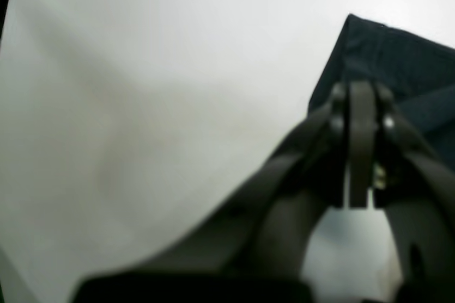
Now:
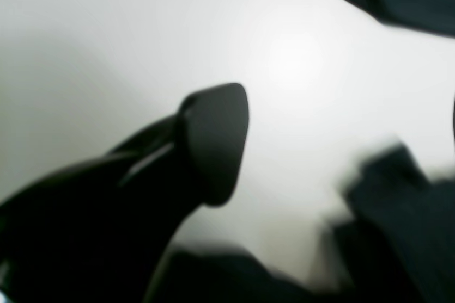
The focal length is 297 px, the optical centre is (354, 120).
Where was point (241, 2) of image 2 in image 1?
[402, 10]
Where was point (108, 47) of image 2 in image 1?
[268, 93]
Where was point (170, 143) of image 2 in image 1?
on the gripper
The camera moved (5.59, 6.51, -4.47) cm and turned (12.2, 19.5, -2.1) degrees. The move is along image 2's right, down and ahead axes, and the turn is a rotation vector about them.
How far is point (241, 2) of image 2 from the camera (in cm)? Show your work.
In image 1: (402, 10)
Lens distortion: small
With the camera's turn undone = (402, 10) rotated by (-12.2, -19.5, 2.1) degrees = (302, 78)
Shift in y = 78 − 2 = 76 px
Pixels from centre = 78 − 120 = -42 px
Depth = (focal length × move down − pixels from centre × move ahead) ÷ shift = (297 × 6.51 − (-42) × (-4.47)) ÷ 76 = (1933.47 − 187.74) ÷ 76 = 1745.73 ÷ 76 = 23.0 cm
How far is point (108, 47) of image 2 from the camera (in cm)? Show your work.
In image 1: (268, 93)
Lens distortion: small
With the camera's turn undone = (268, 93) rotated by (-12.2, -19.5, 2.1) degrees = (140, 152)
Shift in y = 152 − 47 = 105 px
Pixels from centre = 152 − 120 = 32 px
Depth = (focal length × move down − pixels from centre × move ahead) ÷ shift = (297 × 6.51 − 32 × (-4.47)) ÷ 105 = (1933.47 − (-143.04)) ÷ 105 = 2076.51 ÷ 105 = 19.8 cm
